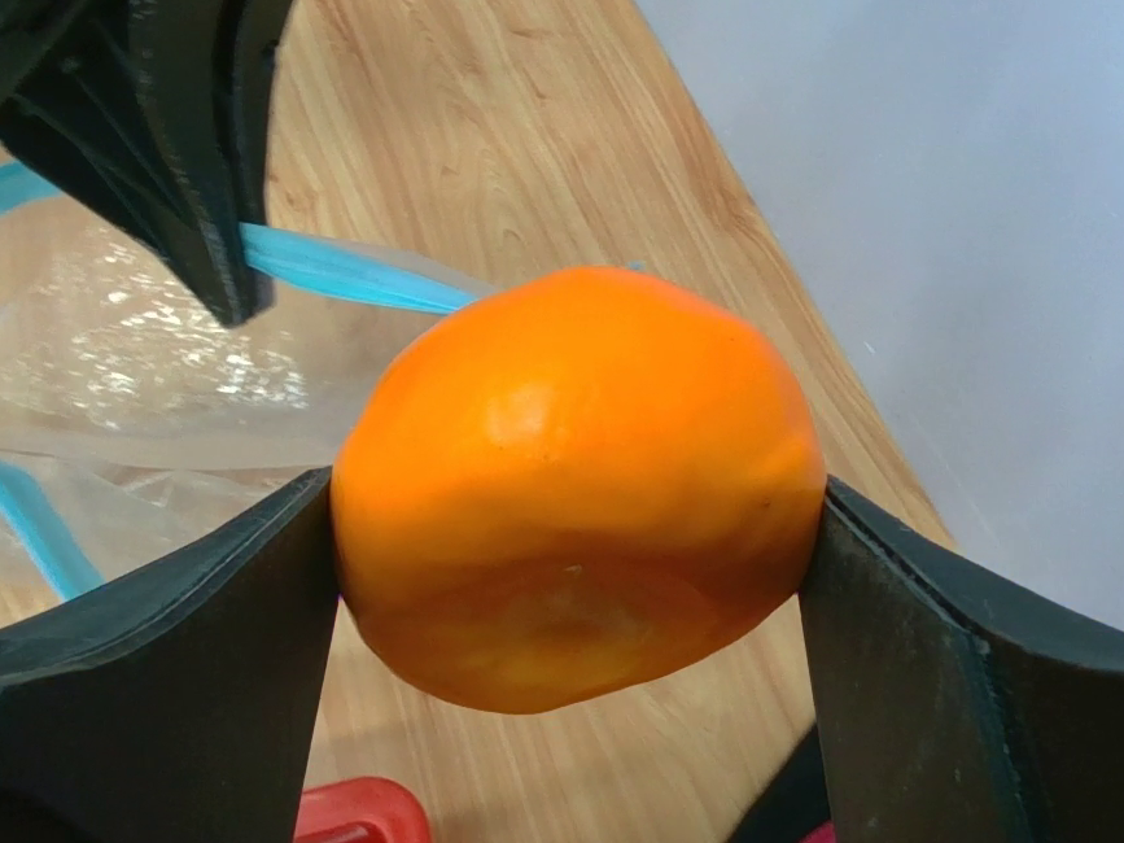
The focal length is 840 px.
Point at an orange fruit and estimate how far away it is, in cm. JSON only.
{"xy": [577, 483], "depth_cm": 10.6}
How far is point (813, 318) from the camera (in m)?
0.47
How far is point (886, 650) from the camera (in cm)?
10.1
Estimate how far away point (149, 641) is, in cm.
8.2
